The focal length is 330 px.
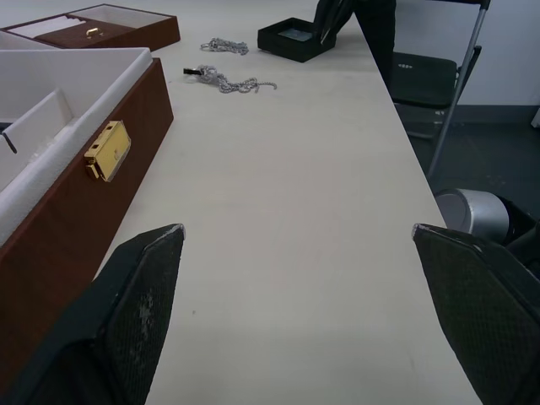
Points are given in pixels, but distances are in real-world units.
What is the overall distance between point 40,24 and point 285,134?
0.391 meters

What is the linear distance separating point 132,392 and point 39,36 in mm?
450

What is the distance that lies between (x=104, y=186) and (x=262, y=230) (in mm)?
86

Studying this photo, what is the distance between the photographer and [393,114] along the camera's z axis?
27.7cm

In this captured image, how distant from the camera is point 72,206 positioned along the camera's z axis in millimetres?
145

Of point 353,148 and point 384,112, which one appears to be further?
point 384,112

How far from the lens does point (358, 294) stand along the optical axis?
0.152 metres

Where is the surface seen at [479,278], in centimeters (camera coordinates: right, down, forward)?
(4.5, 1.7, 7.0)

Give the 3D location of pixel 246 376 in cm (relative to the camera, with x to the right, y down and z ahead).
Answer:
(-0.8, 6.5, 12.1)

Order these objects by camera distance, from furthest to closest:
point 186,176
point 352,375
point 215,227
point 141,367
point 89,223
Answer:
1. point 186,176
2. point 215,227
3. point 89,223
4. point 352,375
5. point 141,367

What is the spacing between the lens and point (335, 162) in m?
0.229

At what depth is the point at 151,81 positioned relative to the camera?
23.0cm

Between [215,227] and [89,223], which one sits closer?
[89,223]

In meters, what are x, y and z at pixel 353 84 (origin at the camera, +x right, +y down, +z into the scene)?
(0.081, -0.111, 0.321)

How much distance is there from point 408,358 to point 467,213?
253 mm

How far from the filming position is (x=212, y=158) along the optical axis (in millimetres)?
236

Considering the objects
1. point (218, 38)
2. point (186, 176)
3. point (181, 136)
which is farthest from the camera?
point (218, 38)

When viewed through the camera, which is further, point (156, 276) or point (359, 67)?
point (359, 67)

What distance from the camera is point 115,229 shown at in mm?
182

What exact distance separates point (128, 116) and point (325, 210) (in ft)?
0.422

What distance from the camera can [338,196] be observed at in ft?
0.668

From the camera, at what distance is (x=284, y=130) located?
261 mm

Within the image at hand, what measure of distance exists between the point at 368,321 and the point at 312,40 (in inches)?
12.44
